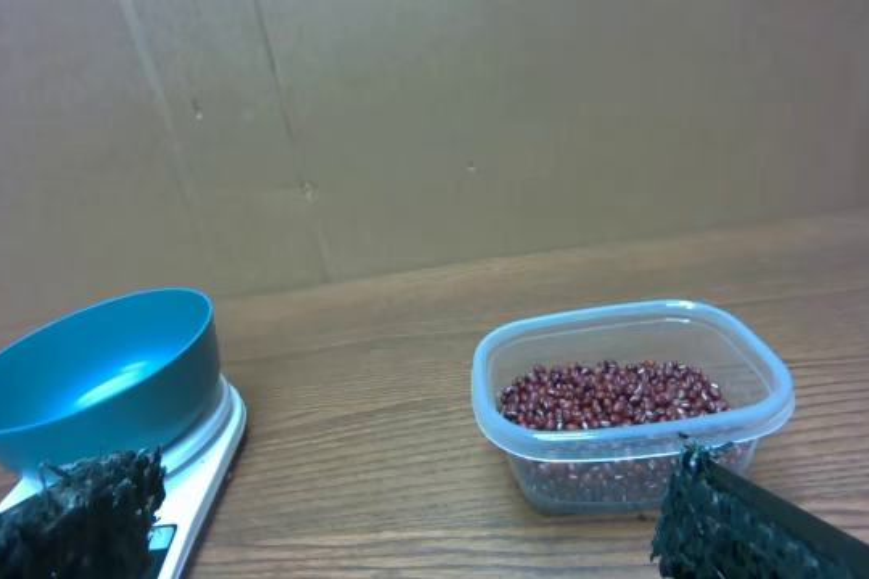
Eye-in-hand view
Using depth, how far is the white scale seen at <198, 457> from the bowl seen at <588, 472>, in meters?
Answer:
approx 0.252 m
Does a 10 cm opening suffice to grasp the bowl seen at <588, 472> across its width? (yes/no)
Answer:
No
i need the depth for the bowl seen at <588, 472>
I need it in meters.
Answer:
Depth: 0.256 m.
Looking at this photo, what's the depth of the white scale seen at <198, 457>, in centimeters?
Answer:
It's 35.2 cm away.
